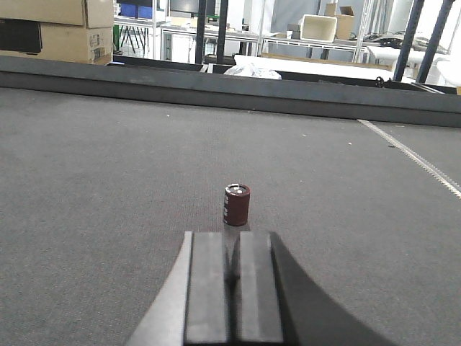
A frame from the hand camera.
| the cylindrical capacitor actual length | 0.049 metres |
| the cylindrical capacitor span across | 0.028 metres |
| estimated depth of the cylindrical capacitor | 0.408 metres |
